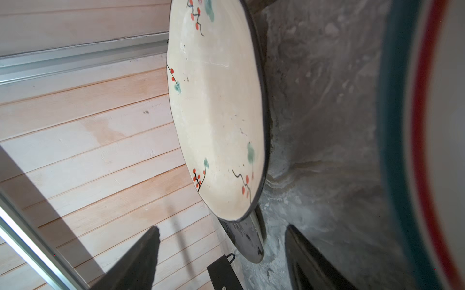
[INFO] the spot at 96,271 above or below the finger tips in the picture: Below
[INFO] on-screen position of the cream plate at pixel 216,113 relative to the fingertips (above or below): Above
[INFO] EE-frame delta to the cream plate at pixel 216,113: Left: 0.003 m, then up: 0.042 m, then forward: 0.087 m
